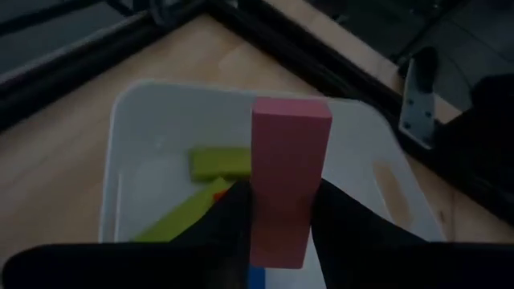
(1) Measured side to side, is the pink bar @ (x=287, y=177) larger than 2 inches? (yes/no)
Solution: no
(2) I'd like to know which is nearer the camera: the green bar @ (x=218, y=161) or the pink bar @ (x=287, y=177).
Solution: pink bar
